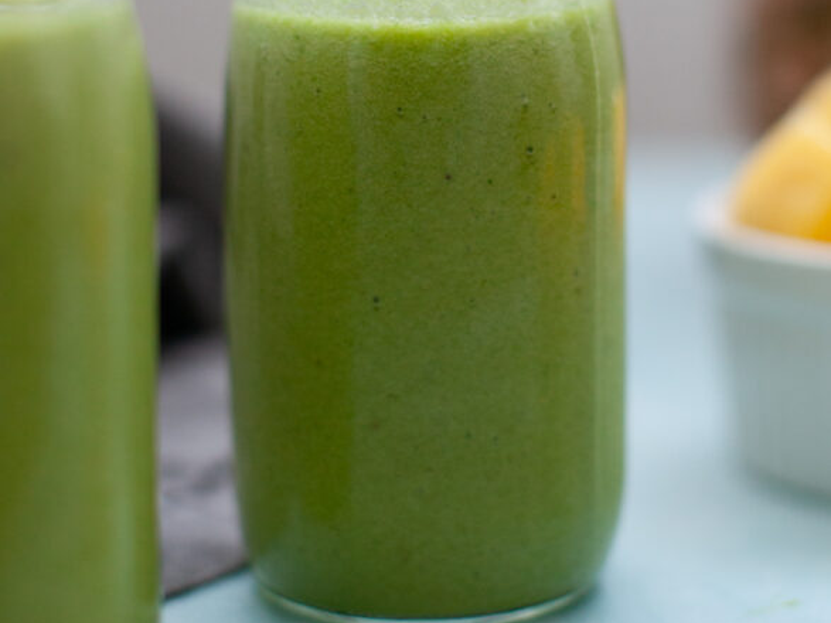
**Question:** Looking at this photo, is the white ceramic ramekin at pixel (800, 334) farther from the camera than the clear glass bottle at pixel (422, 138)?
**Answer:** Yes

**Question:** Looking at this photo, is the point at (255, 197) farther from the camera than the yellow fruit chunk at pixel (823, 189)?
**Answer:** No

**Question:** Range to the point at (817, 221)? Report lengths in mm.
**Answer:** 540

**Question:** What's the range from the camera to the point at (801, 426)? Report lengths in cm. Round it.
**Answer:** 53

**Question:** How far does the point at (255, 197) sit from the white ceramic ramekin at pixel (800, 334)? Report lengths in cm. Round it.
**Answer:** 13

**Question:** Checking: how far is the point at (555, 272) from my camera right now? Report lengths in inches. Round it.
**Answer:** 18

